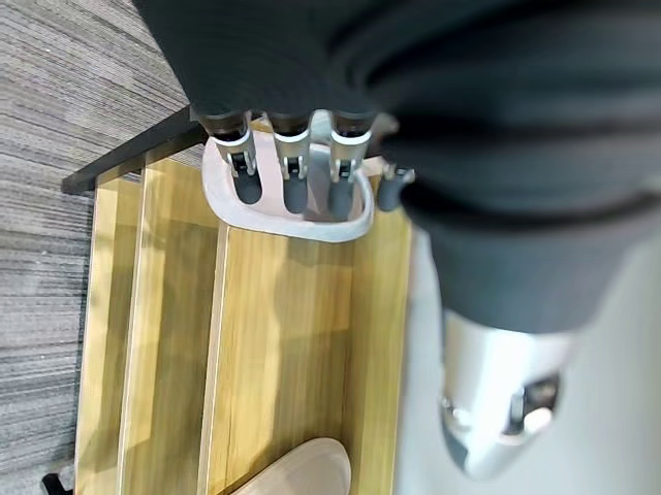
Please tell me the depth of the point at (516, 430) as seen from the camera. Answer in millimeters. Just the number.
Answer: 67
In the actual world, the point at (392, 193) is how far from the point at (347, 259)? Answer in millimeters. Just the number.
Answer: 273
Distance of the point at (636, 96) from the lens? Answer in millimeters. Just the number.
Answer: 40
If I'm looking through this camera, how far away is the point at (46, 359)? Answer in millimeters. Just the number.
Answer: 501
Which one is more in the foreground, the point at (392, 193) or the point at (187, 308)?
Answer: point at (392, 193)
